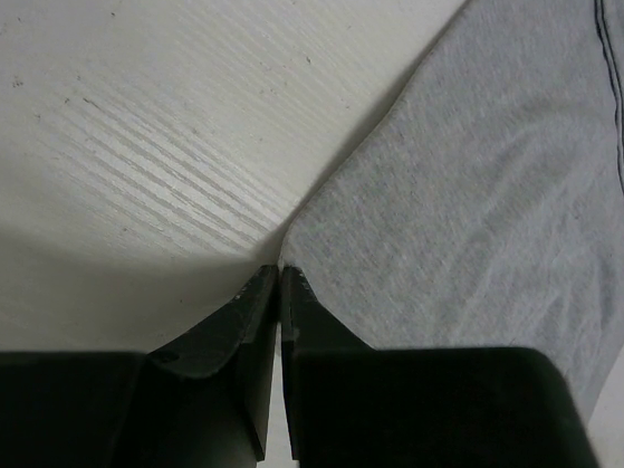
Which one's further back, the spot at 399,279 or the spot at 329,101?
=> spot at 399,279
Distance of the spot at 431,230 from the lens? Answer in cm.
=> 20.3
Say which is more distant from the camera: the spot at 205,20 or the spot at 548,9.
=> spot at 548,9
The spot at 150,332 is how far from the camera? Answer in cm.
=> 13.1
How distant is the spot at 548,9 from the spot at 431,230? Answer in cm.
=> 15.5
How far does the camera sit from the spot at 438,271? Answer in cm.
=> 21.1
